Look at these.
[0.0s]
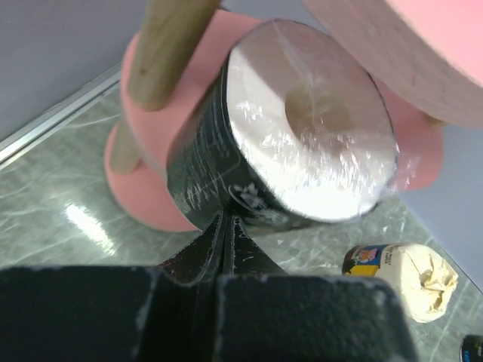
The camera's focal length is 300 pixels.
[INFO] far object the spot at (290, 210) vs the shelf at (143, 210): The shelf at (143, 210).
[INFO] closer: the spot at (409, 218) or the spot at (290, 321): The spot at (290, 321).
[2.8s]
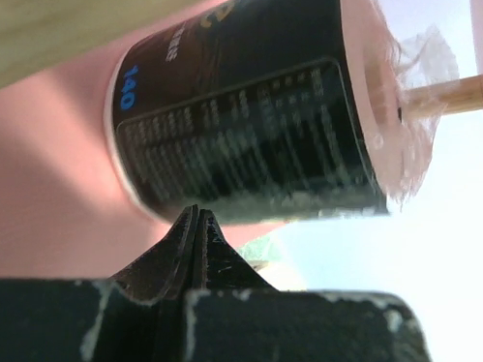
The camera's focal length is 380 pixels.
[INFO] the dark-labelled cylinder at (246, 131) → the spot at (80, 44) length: 7 cm.
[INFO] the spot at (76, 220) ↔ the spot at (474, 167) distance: 53 cm.
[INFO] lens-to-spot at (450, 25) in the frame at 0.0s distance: 7 cm.
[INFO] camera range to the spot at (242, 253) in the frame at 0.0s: 9 cm.
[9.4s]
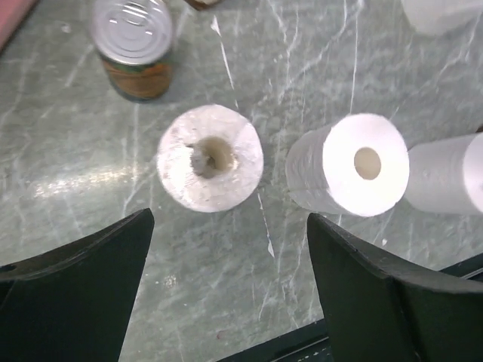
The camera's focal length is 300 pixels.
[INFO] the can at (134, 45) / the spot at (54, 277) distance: 24 cm.
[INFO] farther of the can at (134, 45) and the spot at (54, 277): The can at (134, 45).
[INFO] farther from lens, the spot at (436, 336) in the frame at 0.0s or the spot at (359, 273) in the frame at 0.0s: The spot at (436, 336) in the frame at 0.0s.
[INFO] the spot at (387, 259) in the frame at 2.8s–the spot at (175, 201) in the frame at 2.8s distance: 64 cm.
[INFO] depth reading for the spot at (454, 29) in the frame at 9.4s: 49 cm.
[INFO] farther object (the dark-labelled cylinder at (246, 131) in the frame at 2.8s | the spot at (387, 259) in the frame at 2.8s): The spot at (387, 259) in the frame at 2.8s.
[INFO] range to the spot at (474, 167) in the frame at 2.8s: 52 cm.
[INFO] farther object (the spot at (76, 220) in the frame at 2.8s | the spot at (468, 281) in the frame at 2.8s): The spot at (468, 281) in the frame at 2.8s.
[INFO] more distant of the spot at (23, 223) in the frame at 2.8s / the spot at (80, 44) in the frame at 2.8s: The spot at (23, 223) in the frame at 2.8s.
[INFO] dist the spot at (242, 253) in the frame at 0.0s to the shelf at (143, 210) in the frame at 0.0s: 29 cm.
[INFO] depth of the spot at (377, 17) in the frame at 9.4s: 45 cm.
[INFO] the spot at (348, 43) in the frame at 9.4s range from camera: 44 cm.
